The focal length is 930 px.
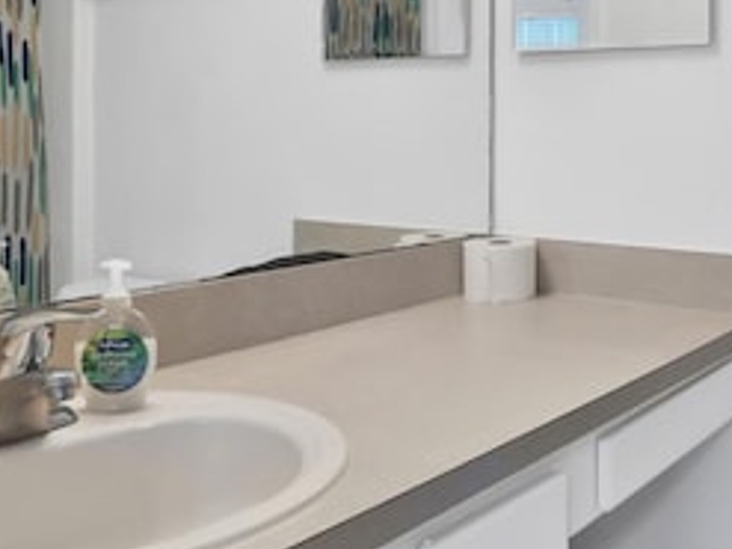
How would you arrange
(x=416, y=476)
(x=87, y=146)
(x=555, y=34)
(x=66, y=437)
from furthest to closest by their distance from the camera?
1. (x=555, y=34)
2. (x=87, y=146)
3. (x=66, y=437)
4. (x=416, y=476)

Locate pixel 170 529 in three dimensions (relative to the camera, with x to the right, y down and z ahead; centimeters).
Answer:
(-20, 27, 116)

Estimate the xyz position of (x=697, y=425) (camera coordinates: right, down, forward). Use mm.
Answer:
(515, 236, 1412)

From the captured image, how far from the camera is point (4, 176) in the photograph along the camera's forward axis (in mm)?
1258

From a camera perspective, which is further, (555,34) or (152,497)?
(555,34)

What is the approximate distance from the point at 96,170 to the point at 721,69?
0.98 m

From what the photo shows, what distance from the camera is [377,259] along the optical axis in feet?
5.49

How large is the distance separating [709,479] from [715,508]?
0.05 metres

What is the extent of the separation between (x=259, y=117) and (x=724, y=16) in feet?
2.60

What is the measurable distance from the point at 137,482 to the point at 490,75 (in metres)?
1.04

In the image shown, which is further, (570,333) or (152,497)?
(570,333)

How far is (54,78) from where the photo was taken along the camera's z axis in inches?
50.7

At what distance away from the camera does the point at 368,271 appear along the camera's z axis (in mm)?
1658

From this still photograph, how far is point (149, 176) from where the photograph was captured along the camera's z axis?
4.48 ft

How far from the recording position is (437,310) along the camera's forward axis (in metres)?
1.71

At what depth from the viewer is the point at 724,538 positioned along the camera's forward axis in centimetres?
162

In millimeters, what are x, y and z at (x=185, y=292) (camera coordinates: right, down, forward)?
(-239, 17, 1393)

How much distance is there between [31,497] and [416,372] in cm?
46

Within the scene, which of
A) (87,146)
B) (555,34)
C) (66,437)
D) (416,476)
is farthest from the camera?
(555,34)

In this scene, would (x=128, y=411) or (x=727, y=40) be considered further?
(x=727, y=40)

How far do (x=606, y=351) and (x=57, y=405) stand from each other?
70 centimetres

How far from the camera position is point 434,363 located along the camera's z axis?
1333 millimetres

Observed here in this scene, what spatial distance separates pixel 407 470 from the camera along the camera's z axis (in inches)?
36.7
